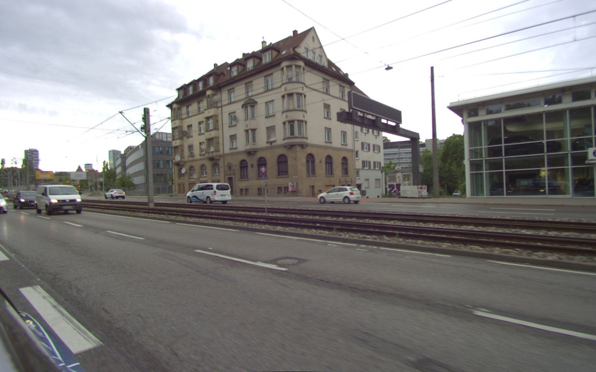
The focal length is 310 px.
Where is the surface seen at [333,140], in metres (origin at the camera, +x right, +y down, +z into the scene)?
(5.51, -5.99, 42.73)

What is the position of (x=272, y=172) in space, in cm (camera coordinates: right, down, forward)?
(-263, -156, 3912)

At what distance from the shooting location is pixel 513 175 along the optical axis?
23.8 m

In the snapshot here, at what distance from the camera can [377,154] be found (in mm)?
53168

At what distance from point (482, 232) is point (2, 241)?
47.4ft

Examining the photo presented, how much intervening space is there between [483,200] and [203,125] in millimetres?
39313

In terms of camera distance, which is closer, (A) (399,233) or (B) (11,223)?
(A) (399,233)

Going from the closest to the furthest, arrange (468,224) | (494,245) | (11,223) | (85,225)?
1. (494,245)
2. (468,224)
3. (85,225)
4. (11,223)

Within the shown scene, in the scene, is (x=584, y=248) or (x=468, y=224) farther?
(x=468, y=224)

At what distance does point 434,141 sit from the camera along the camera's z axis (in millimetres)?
26794

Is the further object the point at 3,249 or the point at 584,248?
the point at 3,249

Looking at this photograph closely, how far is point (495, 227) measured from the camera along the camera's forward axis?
9928mm

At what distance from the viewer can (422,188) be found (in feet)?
88.4

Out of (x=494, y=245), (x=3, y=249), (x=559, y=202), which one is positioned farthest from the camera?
(x=559, y=202)

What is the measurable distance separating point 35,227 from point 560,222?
20.5 meters

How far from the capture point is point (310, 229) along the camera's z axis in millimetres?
10604

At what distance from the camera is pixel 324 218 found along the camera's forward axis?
14156 mm

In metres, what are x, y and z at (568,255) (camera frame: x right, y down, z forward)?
(5.27, 1.31, 5.93)

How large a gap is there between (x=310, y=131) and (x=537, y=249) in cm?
3327

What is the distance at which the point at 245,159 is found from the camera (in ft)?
139

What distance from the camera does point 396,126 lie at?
23.4m

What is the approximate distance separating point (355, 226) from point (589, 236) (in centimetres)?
598

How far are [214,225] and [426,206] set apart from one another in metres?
15.4
